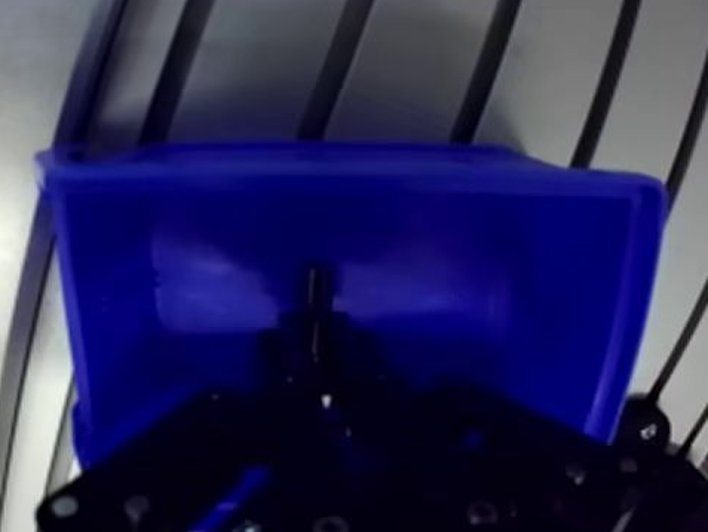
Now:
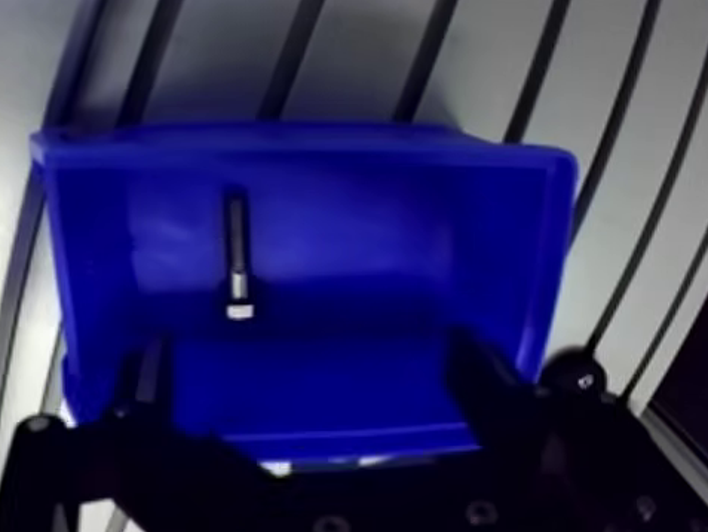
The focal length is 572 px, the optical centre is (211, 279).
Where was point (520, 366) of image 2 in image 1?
[590, 430]
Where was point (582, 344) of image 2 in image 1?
[646, 390]
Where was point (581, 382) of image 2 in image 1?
[643, 433]
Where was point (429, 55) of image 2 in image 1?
[490, 68]
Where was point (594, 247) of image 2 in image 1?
[663, 285]
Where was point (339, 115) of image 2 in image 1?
[390, 135]
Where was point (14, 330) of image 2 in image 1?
[24, 369]
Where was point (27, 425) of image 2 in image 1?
on the gripper
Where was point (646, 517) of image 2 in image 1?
on the gripper
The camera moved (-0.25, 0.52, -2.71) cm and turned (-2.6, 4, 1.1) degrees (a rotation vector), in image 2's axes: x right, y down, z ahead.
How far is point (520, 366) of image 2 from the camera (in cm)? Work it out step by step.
Same point in image 1: (590, 430)
Lens distortion: too large to triangulate
Depth by eye ~ 17.1 cm
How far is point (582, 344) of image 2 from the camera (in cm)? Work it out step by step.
Same point in image 1: (646, 390)
Lens distortion: too large to triangulate
Depth by eye ~ 24.8 cm
